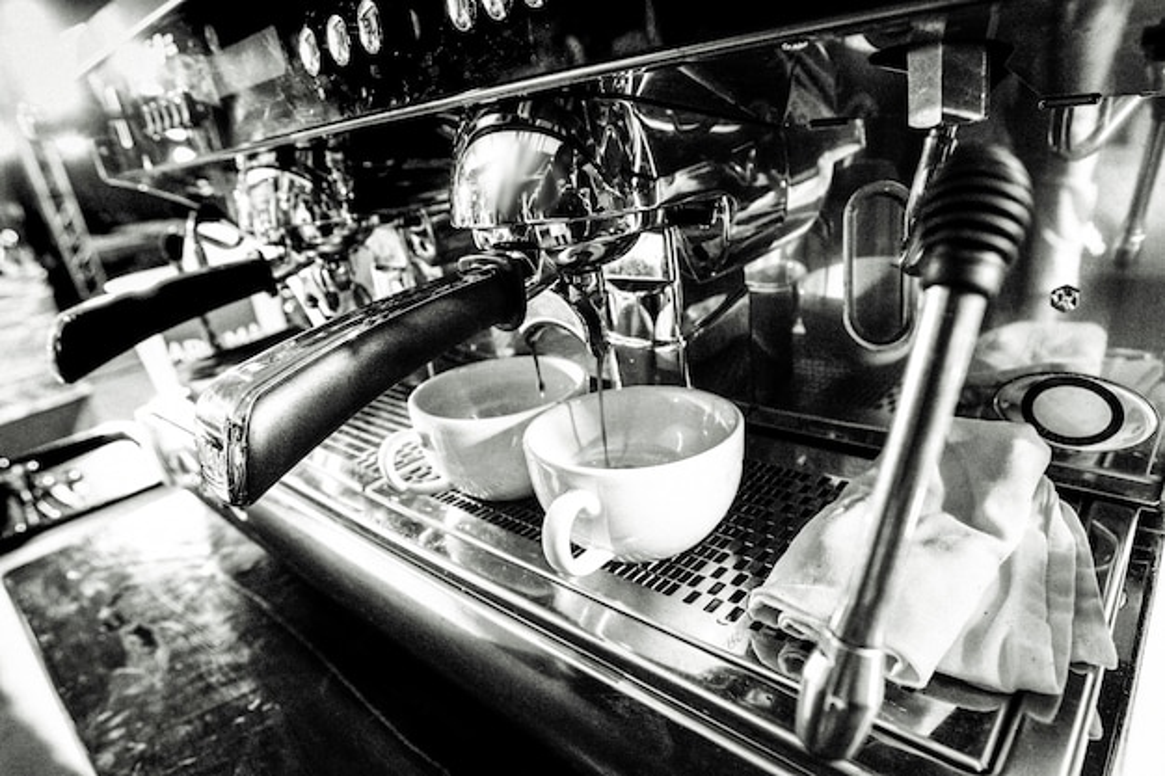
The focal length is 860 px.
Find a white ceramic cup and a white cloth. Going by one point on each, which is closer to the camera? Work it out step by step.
White ceramic cup: at (633, 473), depth ≈ 38.5 cm
White cloth: at (961, 572), depth ≈ 35.0 cm
Compare the depths: 35.0 < 38.5
Closer to the camera: white cloth
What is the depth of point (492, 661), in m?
0.429
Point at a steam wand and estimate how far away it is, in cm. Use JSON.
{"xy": [920, 430], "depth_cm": 25.2}
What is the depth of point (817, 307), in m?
0.555
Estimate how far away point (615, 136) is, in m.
0.378
